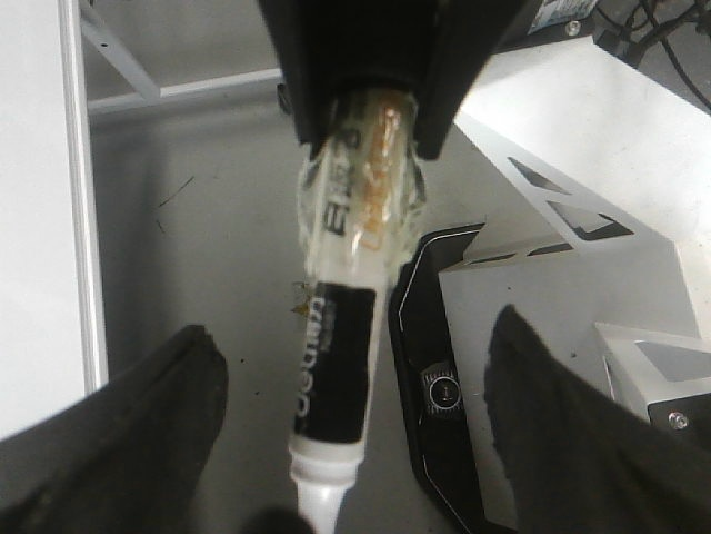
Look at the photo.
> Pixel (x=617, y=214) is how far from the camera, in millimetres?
approx. 412 millimetres
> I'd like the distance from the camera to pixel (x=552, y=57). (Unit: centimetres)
approx. 36.5 centimetres
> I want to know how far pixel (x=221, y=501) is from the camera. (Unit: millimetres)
approx. 1020 millimetres
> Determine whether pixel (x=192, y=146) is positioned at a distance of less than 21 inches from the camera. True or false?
false
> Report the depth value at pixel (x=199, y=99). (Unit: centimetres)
approx. 116.6 centimetres
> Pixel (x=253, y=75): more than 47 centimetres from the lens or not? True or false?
true
